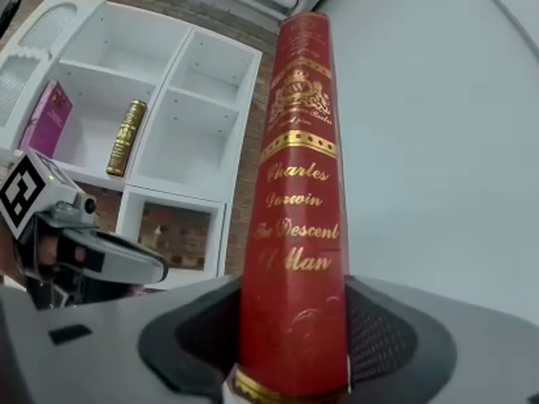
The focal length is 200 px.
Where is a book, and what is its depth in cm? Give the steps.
Location: (297, 220)
Opposite edges: (251, 217), (343, 217)
Apparent span = 343 - 251 = 92 px
Physical span: about 4.7 cm
Distance = focal length * physical span / apparent span = 200 * 4.7 / 92 = 10.2 cm
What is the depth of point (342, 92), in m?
0.776
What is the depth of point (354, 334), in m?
0.084
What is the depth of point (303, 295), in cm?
8.1
